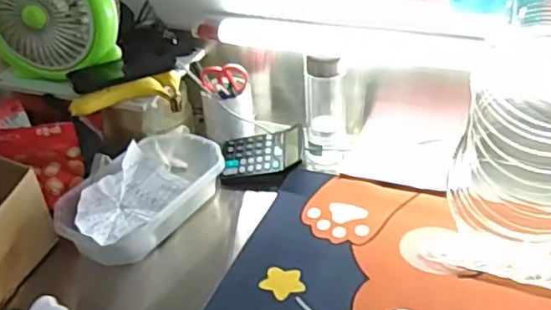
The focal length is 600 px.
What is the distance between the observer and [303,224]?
0.88m

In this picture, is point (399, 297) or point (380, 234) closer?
point (399, 297)

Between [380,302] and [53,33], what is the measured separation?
2.115 ft

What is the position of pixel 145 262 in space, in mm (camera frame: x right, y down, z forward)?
(-186, 154, 855)

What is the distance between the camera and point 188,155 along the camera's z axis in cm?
101.8

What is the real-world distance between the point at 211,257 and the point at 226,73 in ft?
1.02

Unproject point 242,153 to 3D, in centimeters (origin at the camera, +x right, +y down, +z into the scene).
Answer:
(-5.5, -0.3, 101.3)

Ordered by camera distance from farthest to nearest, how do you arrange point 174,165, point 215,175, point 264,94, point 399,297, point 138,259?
1. point 264,94
2. point 174,165
3. point 215,175
4. point 138,259
5. point 399,297

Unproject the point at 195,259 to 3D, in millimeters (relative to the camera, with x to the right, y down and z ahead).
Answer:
(-123, 161, 919)

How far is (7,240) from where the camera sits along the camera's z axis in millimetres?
761

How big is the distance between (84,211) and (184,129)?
302 mm

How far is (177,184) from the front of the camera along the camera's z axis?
0.88m

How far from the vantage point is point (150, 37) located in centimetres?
105.9

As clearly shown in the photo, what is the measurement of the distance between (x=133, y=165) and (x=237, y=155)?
0.20 metres

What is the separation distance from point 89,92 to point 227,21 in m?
0.27

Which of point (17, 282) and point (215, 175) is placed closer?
point (17, 282)

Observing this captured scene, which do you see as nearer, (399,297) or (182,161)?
(399,297)

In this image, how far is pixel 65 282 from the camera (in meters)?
0.87

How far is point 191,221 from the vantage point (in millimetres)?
903

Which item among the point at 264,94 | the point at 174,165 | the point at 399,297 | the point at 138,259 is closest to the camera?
the point at 399,297

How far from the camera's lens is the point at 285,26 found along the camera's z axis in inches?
39.57

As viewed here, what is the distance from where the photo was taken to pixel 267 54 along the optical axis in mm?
1135

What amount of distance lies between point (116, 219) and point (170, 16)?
43.2 cm
